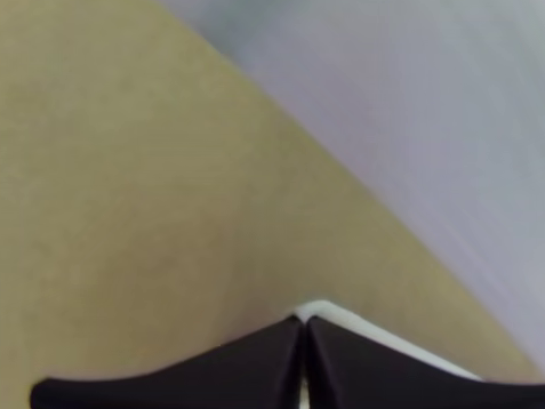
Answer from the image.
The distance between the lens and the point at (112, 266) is 171mm.
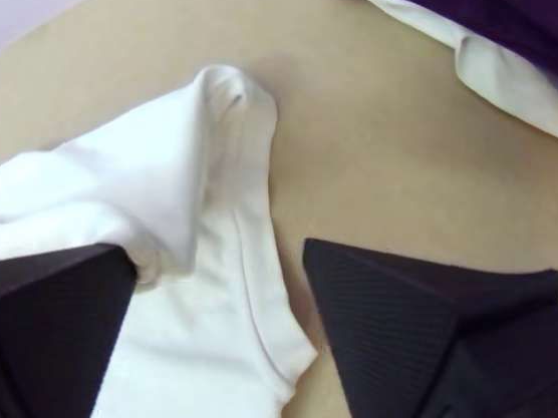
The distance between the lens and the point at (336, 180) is 196mm.
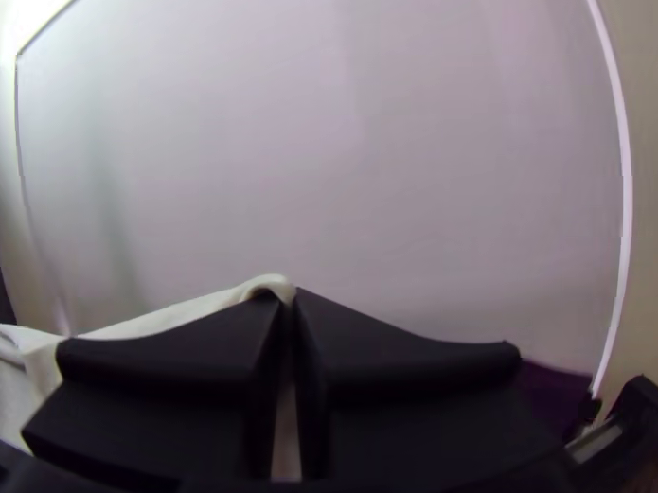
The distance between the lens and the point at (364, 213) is 662mm.
